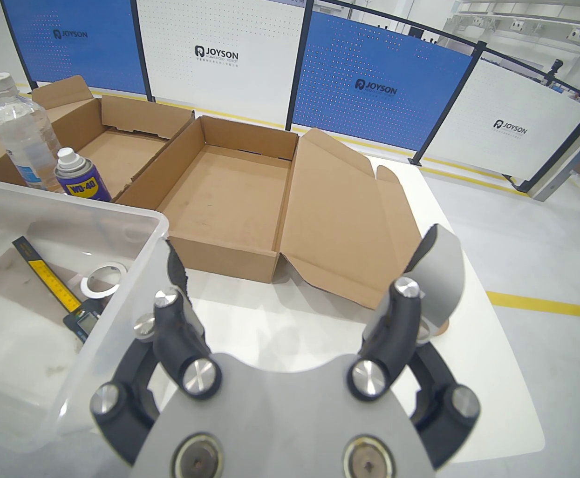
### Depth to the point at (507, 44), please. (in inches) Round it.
85

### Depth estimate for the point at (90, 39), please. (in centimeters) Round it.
178

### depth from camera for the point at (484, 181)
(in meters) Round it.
2.34

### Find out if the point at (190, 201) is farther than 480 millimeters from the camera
No.

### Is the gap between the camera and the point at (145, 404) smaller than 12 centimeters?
Yes.

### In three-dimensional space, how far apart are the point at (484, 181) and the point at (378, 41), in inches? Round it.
73

